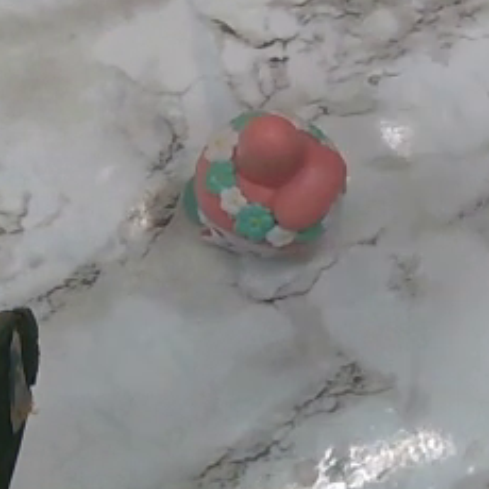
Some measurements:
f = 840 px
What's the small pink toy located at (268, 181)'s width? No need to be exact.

4 centimeters

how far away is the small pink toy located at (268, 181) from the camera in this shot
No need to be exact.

22 centimeters

